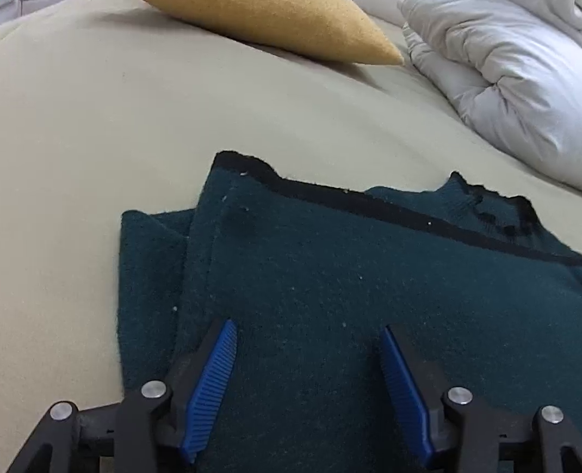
Operator: From the camera's viewpoint, is the dark teal knitted garment at pixel column 360, row 301 closer in than the yellow cushion at pixel column 252, row 7?
Robot: yes
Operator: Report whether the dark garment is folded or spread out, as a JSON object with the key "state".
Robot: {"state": "folded"}
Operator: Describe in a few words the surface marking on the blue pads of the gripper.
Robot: Fine parallel ridges
Operator: how far is it the yellow cushion at pixel column 252, row 7 to the white duvet at pixel column 540, row 84
Robot: approximately 0.387m
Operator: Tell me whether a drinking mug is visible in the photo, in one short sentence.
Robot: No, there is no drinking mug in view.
Operator: What distance is there between the spot at column 296, row 394 and the spot at column 138, row 122?
Robot: approximately 0.183m
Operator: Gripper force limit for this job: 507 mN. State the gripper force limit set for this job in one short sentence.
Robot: The gripper force limit is 507 mN.
